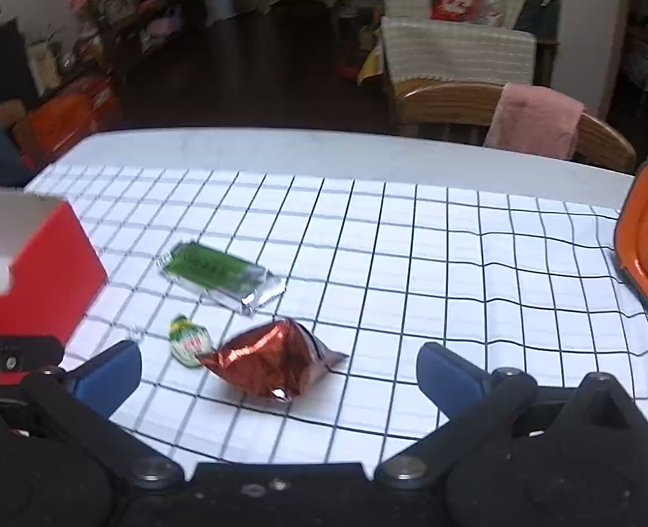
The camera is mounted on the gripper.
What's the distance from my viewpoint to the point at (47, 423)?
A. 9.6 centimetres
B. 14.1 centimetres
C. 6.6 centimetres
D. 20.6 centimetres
C
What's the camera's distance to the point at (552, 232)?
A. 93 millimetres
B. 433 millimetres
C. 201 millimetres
B
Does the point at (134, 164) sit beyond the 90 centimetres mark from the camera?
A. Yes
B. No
B
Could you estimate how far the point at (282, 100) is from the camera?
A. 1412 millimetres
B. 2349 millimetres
B
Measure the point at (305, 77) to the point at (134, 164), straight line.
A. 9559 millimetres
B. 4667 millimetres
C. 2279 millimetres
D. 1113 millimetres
C
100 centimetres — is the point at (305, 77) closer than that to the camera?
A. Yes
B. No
B
